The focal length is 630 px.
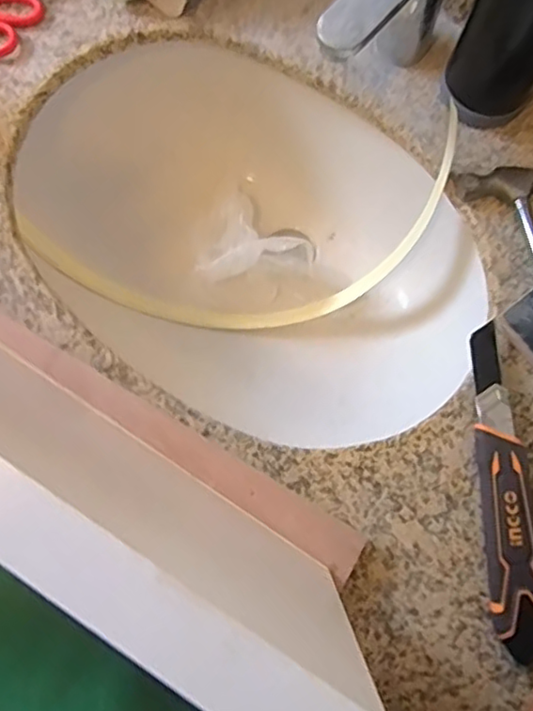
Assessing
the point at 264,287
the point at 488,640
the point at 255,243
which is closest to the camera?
the point at 488,640

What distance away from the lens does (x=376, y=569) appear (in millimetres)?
482

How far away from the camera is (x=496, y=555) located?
0.466m

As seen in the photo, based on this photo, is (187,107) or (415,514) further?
(187,107)

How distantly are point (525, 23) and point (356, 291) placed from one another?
0.972 feet

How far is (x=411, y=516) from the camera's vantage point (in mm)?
492

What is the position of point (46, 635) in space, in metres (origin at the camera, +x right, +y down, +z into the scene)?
(-0.084, 0.108, 0.258)

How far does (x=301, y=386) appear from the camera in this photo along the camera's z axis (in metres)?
0.702

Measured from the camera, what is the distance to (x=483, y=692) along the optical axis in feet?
1.518

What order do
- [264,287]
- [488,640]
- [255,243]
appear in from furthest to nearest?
[264,287] > [255,243] > [488,640]

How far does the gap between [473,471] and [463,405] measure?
0.172 ft

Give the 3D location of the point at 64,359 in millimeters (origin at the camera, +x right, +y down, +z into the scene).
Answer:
(-159, 2, 513)

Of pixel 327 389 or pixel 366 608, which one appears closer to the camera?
pixel 366 608

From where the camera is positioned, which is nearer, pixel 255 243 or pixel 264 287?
pixel 255 243

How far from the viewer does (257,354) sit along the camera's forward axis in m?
0.713

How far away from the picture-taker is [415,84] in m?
0.585

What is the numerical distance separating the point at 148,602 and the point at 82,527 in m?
0.027

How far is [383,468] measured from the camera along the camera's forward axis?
50.1 centimetres

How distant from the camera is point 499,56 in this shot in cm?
50.4

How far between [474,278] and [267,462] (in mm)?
304

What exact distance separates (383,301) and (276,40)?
0.972 ft

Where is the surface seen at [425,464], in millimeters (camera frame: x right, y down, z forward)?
(127, 85, 500)

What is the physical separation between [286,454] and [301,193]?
0.360 m
